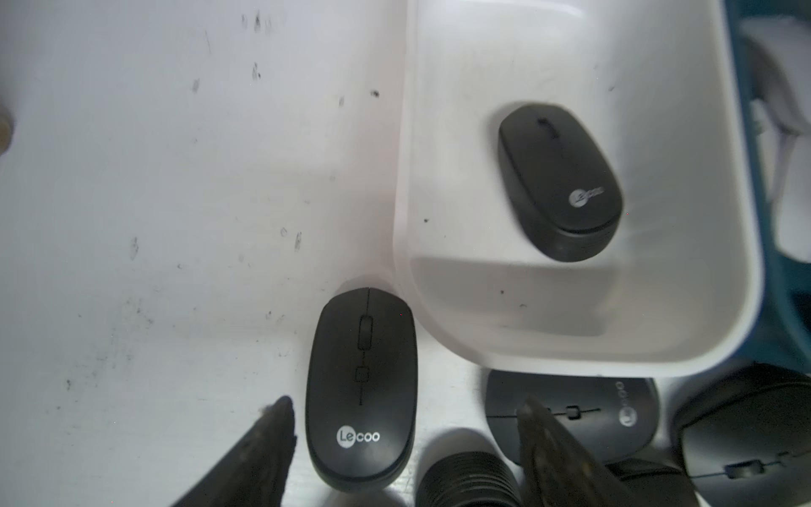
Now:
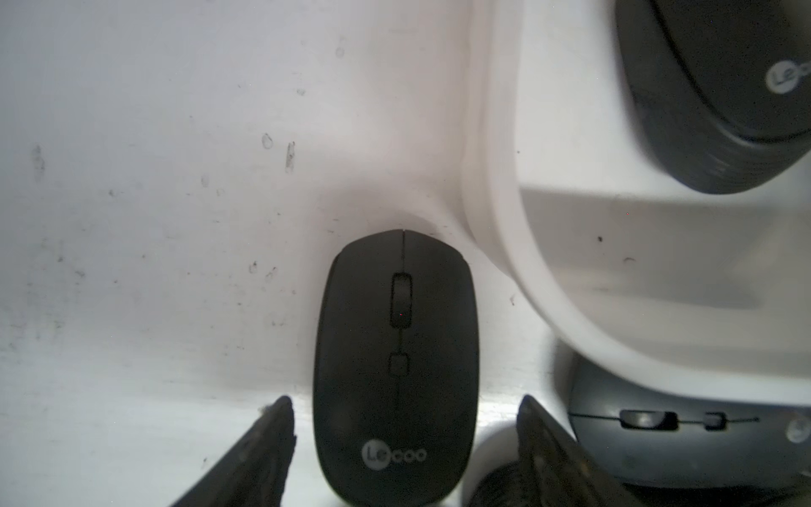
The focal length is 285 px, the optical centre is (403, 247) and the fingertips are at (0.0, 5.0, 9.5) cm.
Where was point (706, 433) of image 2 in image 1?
[569, 422]
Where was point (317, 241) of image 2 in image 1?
[312, 296]
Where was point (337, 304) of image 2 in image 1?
[323, 336]
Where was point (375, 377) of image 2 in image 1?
[346, 383]
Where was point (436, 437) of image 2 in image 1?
[387, 424]
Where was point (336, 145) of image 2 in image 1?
[327, 234]
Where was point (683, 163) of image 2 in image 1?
[542, 244]
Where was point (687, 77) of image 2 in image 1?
[529, 197]
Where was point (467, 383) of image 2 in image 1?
[408, 387]
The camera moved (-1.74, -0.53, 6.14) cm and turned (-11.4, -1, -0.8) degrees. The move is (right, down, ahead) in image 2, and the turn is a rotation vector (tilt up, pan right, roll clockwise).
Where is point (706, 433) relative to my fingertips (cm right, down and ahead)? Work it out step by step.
Same point in image 1: (569, 422)
Lens distortion: small
With the camera's turn undone = (569, 422) rotated by (11.4, 1, 0.8) degrees = (558, 355)
Shift in x = 558 - 706 = -148 px
Pixels from centre = 558 - 403 = 155 px
Depth = (focal length · move right - pixels from centre · move ahead) / shift = (285 · (-1.74) - 155 · 6.14) / (-148) = (-495.9 - 951.7) / (-148) = -1447.6 / (-148) = 9.8 cm
Right of the camera ≈ 10.5 cm
Down from the camera ≈ 6.0 cm
From the fingertips = (right, down, depth) - fingertips = (10.5, 6.0, 9.8) - (0.0, 5.0, 9.5) = (10.5, 1.0, 0.3) cm
If I closed now, would that point be between the fingertips? no
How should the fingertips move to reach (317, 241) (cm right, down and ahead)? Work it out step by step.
Same point in image 1: (312, 296)
Lens distortion: small
With the camera's turn undone = (312, 296) rotated by (11.4, 1, 0.8) degrees = (318, 237)
Shift in y = 237 - 241 = -4 px, too small to triangulate
Estimated depth ≈ 11.8 cm
Right of the camera = (x - centre x) · depth / focal length = (317 - 403) · 11.8 / 285 = -3.6 cm
Down from the camera = (y - centre y) · depth / focal length = (241 - 247) · 11.8 / 285 = -0.2 cm
From the fingertips = (right, down, depth) - fingertips = (-3.6, -0.2, 11.8) - (0.0, 5.0, 9.5) = (-3.6, -5.2, 2.3) cm
If I closed now, would that point be between the fingertips? no
